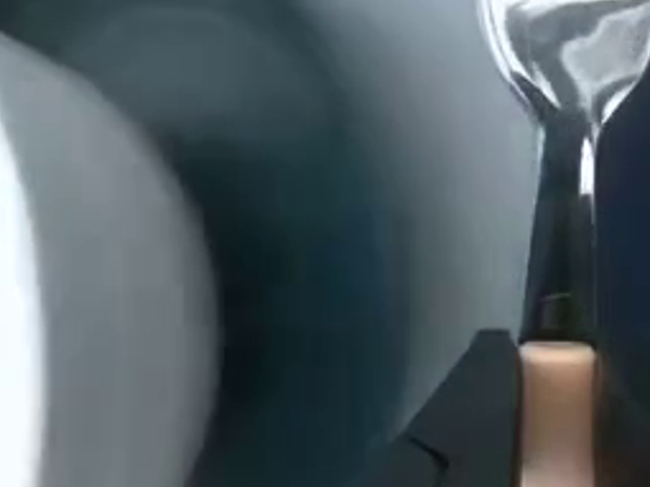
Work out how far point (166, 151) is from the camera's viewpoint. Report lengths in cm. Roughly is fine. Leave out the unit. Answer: 22
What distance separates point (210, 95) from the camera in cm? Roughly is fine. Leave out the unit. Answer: 21
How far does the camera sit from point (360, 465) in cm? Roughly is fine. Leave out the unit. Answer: 18
